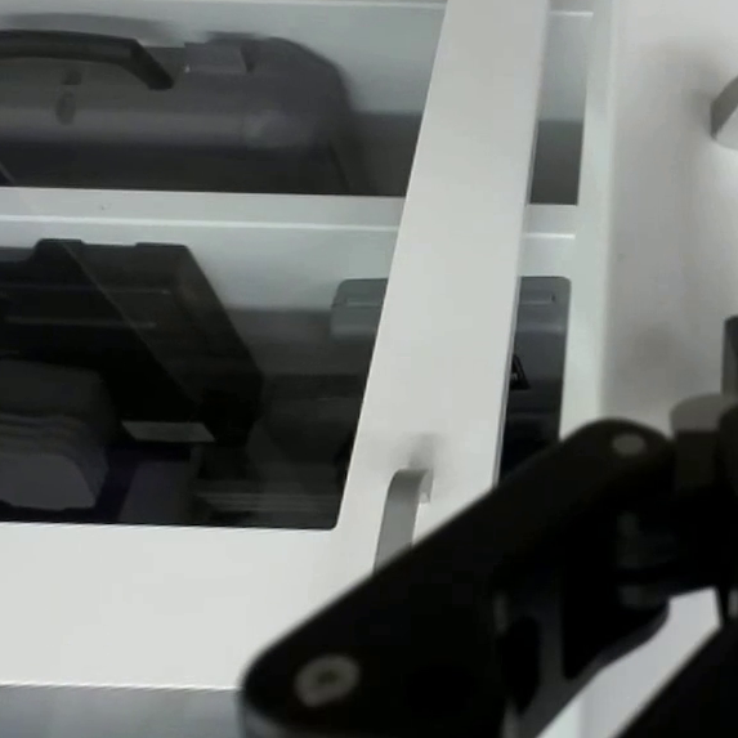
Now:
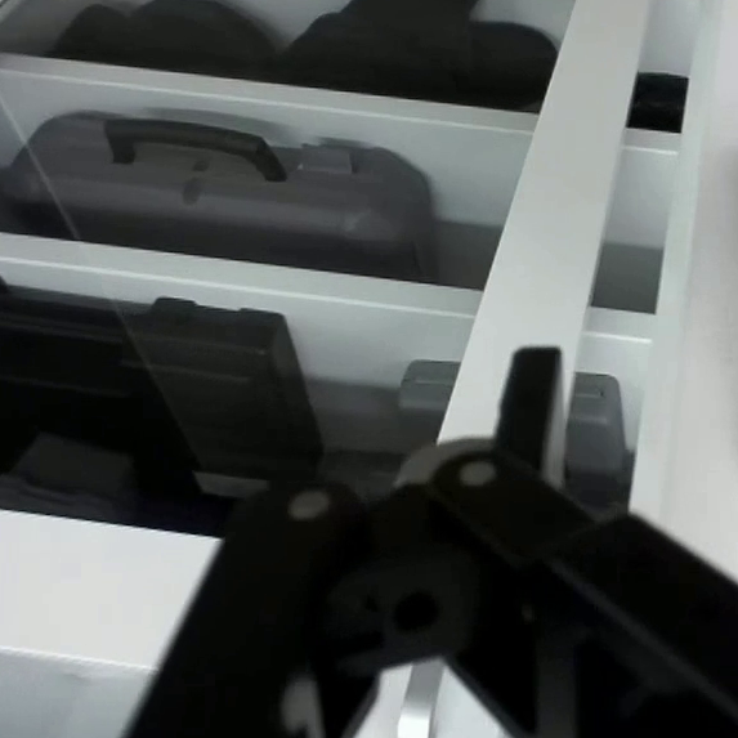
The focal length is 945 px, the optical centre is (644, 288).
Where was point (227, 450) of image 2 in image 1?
[152, 395]
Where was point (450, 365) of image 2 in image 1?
[379, 283]
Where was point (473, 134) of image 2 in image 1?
[380, 13]
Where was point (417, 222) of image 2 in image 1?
[331, 117]
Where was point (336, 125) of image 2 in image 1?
[223, 16]
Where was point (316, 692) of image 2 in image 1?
on the gripper
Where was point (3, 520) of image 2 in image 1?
out of view
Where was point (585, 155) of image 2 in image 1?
[506, 29]
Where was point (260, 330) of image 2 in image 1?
[162, 266]
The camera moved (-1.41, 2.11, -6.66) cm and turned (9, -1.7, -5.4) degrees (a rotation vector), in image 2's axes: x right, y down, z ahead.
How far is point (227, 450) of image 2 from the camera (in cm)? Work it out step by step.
Match in image 1: (152, 395)
Lens distortion: small
Without the rotation = (152, 395) rotated by (-9, 1.7, 5.4) degrees = (160, 499)
Disparity in x = 160 - 227 = -67 px
Pixels from centre = 160 - 644 = -484 px
Depth = (focal length · move right - pixels from centre · move ahead) / disparity = (945 · (-1.41) - (-484) · (-6.66)) / (-67) = (-1332.45 - 3223.44) / (-67) = -4555.89 / (-67) = 68.0 cm
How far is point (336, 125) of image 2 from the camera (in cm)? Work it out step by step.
Match in image 1: (223, 16)
Lens distortion: small
Without the rotation = (223, 16) rotated by (-9, 1.7, 5.4) degrees = (289, 138)
Disparity in x = 289 - 336 = -47 px
Pixels from centre = 289 - 644 = -355 px
Depth = (focal length · move right - pixels from centre · move ahead) / disparity = (945 · (-1.41) - (-355) · (-6.66)) / (-47) = (-1332.45 - 2364.3) / (-47) = -3696.75 / (-47) = 78.7 cm
